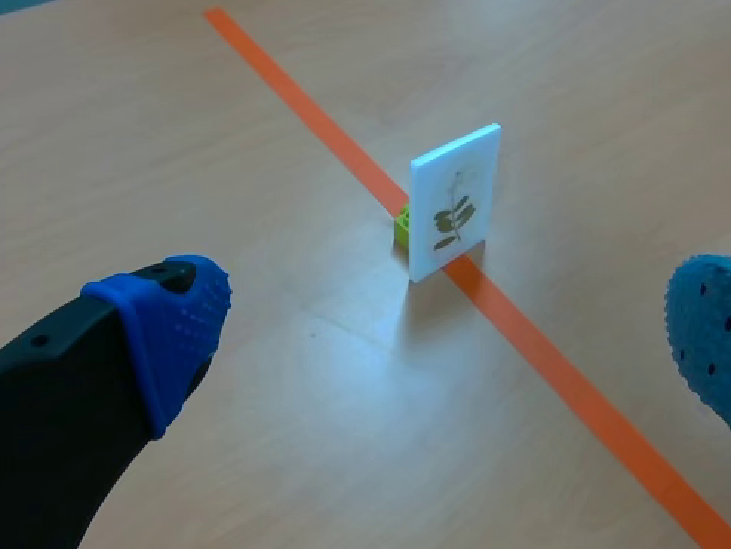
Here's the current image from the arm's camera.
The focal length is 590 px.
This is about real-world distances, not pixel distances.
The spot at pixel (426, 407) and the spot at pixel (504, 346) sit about 5.9 cm from each other.
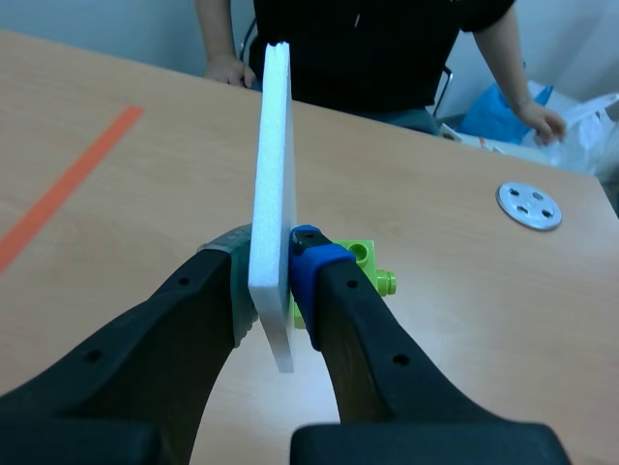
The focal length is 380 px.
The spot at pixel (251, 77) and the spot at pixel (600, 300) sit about 67.8 cm from each other.
